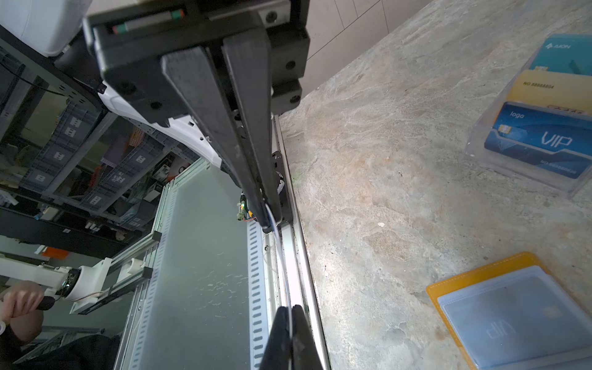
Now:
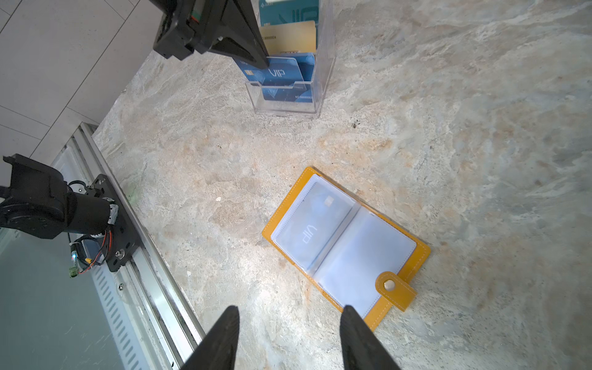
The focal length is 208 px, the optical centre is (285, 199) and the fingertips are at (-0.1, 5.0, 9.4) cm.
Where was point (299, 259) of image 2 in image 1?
[472, 348]
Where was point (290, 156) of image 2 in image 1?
[498, 225]
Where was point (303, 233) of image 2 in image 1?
[491, 324]
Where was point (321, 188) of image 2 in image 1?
[544, 288]
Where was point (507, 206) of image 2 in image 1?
out of view
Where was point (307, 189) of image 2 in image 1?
[517, 277]
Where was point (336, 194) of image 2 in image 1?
[570, 309]
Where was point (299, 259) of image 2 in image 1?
[472, 349]
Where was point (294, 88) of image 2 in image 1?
[556, 155]
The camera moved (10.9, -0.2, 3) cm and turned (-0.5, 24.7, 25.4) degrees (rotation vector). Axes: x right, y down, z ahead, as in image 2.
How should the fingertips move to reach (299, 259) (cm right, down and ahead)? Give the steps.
Match in image 1: (472, 348)
Lens distortion: small
With the camera's turn undone = (472, 348) rotated by (0.5, -24.7, -25.4) degrees = (381, 254)
Disparity in x = 381 − 299 = 82 px
Pixels from centre = 381 − 285 = 96 px
Depth = (focal length × move right − pixels from centre × move ahead) ÷ disparity = (208 × 10.9 − 96 × 3) ÷ 82 = (2267.2 − 288) ÷ 82 = 1979.2 ÷ 82 = 24.1 cm
Right of the camera ≈ 1.6 cm
Down from the camera ≈ 6.5 cm
From the fingertips = (right, down, depth) − fingertips = (1.6, 6.5, 24.1) − (-0.1, 5.0, 9.4) = (1.7, 1.5, 14.7) cm
Is that point where the fingertips would close? no
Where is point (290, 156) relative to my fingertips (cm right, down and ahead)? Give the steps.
Match in image 1: (498, 225)
Lens distortion: small
With the camera's turn undone = (498, 225) rotated by (0.5, -24.7, -25.4) degrees = (360, 163)
Disparity in x = 360 − 290 = 70 px
Pixels from centre = 360 − 285 = 75 px
Depth = (focal length × move right − pixels from centre × move ahead) ÷ disparity = (208 × 10.9 − 75 × 3) ÷ 70 = (2267.2 − 225) ÷ 70 = 2042.2 ÷ 70 = 29.2 cm
Right of the camera ≈ 0.7 cm
Down from the camera ≈ -5.6 cm
From the fingertips = (right, down, depth) − fingertips = (0.7, -5.6, 29.2) − (-0.1, 5.0, 9.4) = (0.8, -10.6, 19.8) cm
Is that point where the fingertips would close? no
